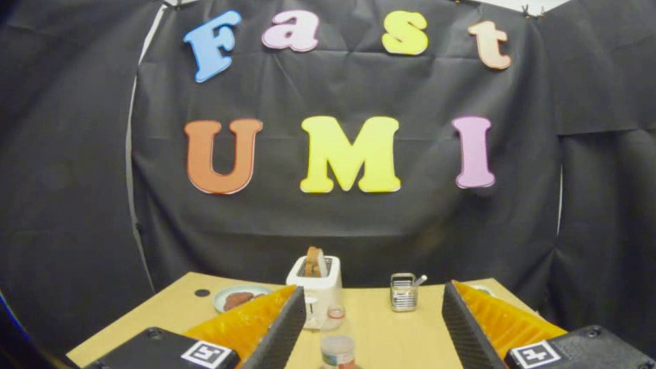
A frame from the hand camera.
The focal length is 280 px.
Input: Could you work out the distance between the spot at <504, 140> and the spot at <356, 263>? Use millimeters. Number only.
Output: 774
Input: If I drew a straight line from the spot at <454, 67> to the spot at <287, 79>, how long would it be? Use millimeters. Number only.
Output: 656
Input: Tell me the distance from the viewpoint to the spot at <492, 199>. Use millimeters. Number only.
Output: 929
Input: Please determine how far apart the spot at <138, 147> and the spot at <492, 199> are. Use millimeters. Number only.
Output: 1454
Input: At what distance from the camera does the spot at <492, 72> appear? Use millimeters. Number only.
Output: 937
